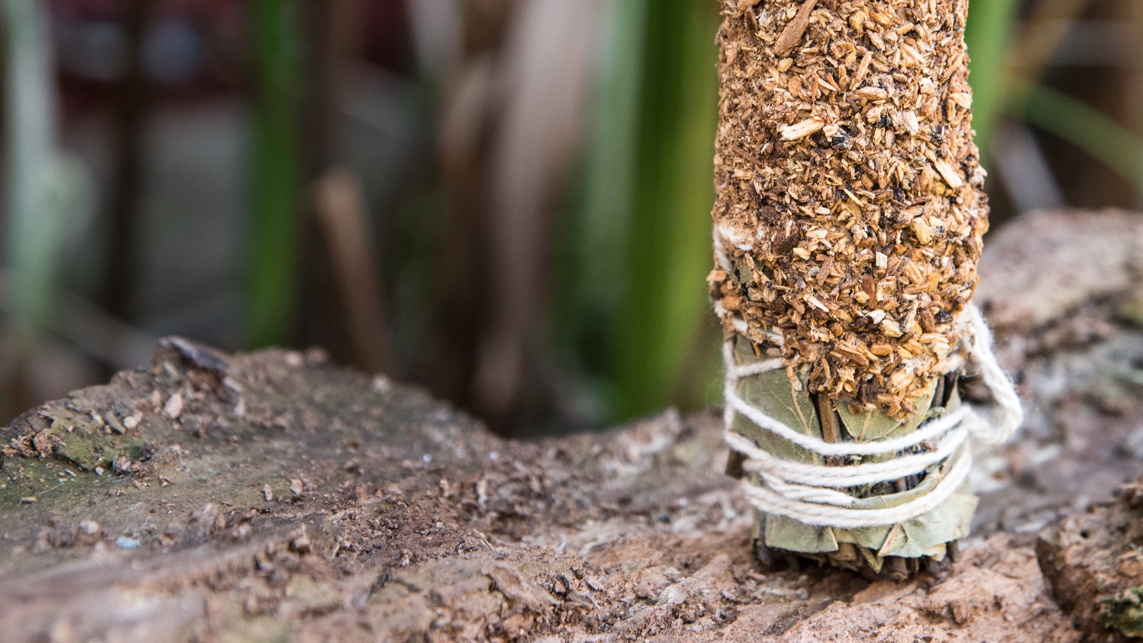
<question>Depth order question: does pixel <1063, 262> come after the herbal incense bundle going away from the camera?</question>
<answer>yes</answer>
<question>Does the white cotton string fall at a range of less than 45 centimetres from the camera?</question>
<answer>yes</answer>
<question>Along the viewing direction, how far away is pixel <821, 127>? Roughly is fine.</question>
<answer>23 centimetres</answer>
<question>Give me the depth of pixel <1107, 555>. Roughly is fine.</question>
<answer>25 centimetres</answer>
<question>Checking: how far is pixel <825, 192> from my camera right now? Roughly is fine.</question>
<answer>23 centimetres</answer>
